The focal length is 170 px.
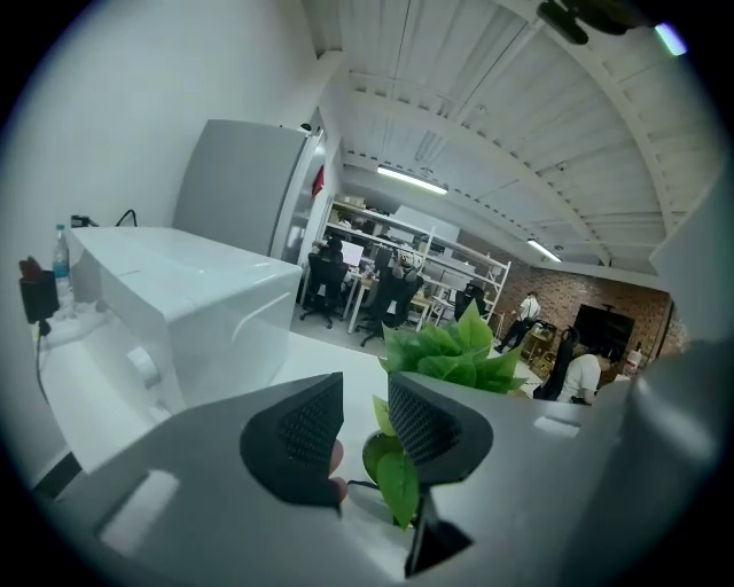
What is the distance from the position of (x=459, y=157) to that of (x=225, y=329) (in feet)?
9.75

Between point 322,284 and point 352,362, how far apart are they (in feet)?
5.67

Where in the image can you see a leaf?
[397,482]

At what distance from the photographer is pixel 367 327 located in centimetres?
236.1

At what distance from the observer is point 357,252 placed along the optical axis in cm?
275.1

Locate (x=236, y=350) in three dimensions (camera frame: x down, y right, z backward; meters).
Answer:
(0.068, -0.151, -0.167)

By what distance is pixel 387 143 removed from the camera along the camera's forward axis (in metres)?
2.15

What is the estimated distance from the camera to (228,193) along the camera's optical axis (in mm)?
485

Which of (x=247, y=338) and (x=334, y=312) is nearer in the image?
(x=247, y=338)

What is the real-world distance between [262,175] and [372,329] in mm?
2078

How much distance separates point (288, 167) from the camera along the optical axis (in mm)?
518

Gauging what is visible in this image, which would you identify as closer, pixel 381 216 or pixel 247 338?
pixel 247 338

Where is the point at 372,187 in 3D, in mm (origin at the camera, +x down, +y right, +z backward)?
(-2056, 93, -3114)

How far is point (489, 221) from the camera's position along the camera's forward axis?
3.30m

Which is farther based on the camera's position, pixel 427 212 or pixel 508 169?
pixel 427 212

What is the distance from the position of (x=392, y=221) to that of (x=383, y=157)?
1.18m

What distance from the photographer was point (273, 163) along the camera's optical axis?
0.50 meters

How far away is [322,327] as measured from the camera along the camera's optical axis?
2.21 meters
